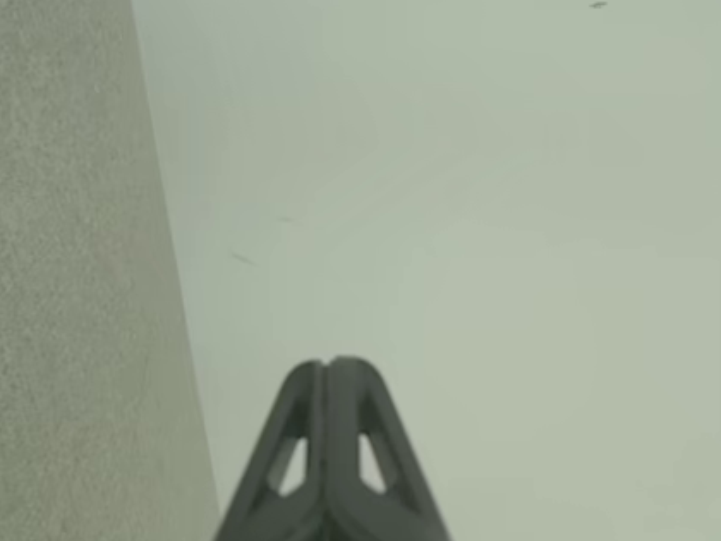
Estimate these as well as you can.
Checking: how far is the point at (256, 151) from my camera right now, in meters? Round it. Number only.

0.56

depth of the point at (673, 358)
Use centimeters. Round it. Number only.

59

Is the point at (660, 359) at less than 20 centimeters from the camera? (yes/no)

No

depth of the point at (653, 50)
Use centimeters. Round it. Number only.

53

